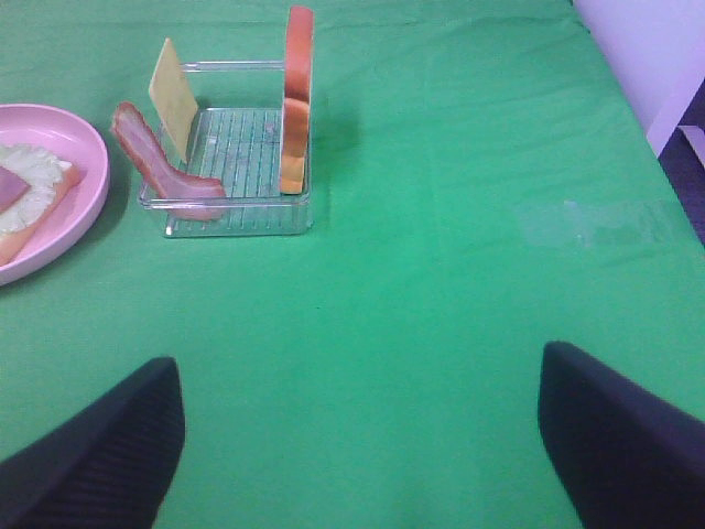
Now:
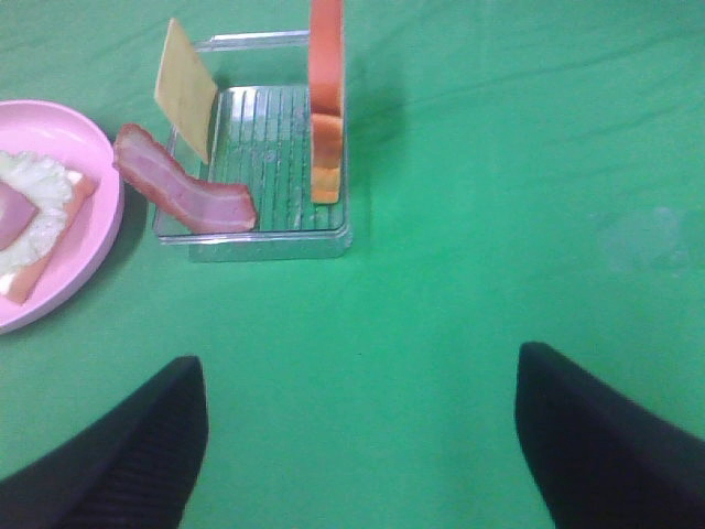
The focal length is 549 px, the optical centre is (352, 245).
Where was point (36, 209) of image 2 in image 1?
[28, 186]
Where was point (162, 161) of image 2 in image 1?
[150, 143]
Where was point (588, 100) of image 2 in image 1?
[509, 126]
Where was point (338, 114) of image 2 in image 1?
[307, 100]
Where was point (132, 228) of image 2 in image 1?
[114, 210]
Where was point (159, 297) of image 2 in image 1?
[135, 263]
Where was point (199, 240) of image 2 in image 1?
[180, 205]
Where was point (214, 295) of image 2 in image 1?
[187, 263]
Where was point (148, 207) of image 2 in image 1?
[129, 196]
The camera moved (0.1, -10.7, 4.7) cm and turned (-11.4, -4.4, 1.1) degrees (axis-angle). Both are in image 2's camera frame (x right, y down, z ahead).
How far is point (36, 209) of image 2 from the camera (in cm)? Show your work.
Same point in image 1: (28, 186)
Lens distortion: small
Corrected for the turn = (28, 186) rotated by (11.4, 4.4, -1.1) degrees = (69, 82)
Parallax in y = 82 - 209 = -127 px
Pixels from centre = 82 - 245 = -163 px
Depth = (focal length * move down - pixels from centre * move ahead) / parallax = (549 * (-10.7) - (-163) * 4.7) / (-127) = (-5874.3 - (-766.1)) / (-127) = -5108.2 / (-127) = 40.2 cm
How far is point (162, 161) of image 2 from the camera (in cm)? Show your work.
Same point in image 1: (150, 143)
Lens distortion: small
Corrected for the turn = (150, 143) rotated by (11.4, 4.4, -1.1) degrees = (184, 32)
Parallax in y = 32 - 161 = -129 px
Pixels from centre = 32 - 245 = -213 px
Depth = (focal length * move down - pixels from centre * move ahead) / parallax = (549 * (-10.7) - (-213) * 4.7) / (-129) = (-5874.3 - (-1001.1)) / (-129) = -4873.2 / (-129) = 37.8 cm
